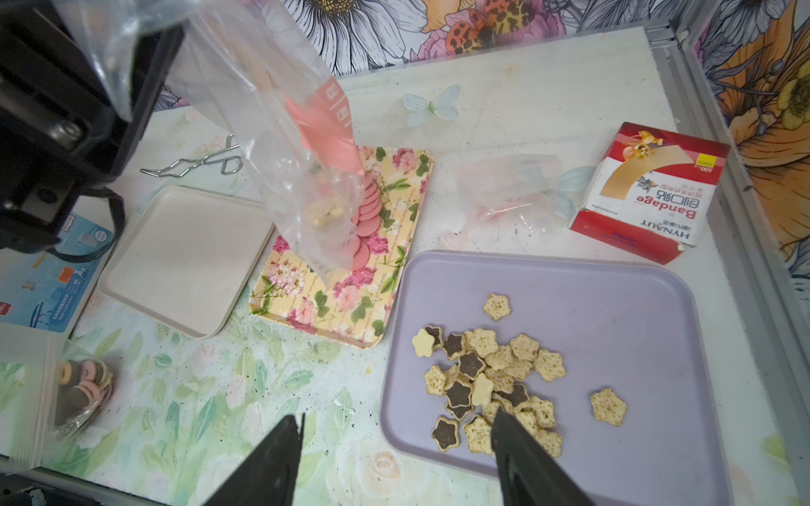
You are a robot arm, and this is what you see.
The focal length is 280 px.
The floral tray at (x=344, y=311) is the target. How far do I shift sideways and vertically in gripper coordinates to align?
left by 2.9 inches, then down by 5.3 inches
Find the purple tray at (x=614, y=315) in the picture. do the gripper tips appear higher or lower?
lower
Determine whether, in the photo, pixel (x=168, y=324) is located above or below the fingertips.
above
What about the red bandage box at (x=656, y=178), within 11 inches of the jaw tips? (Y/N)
N
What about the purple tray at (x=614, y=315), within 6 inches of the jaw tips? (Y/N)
N
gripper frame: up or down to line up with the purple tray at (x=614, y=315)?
down
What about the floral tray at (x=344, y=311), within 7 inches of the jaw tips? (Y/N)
N
